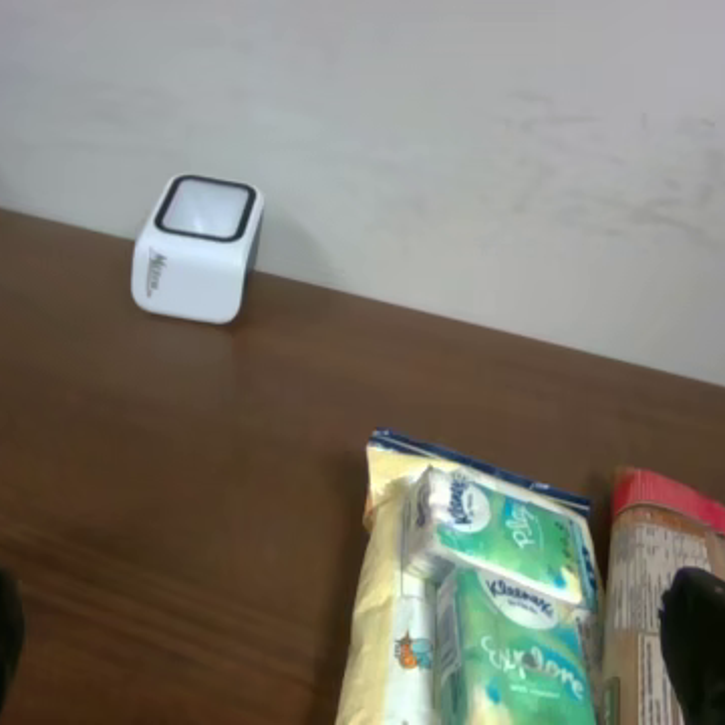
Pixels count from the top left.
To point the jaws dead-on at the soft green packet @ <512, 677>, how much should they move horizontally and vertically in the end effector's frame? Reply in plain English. Just 6.1 centimetres right and 12.5 centimetres down.
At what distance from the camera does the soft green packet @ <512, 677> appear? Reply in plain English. Depth: 22.8 centimetres.
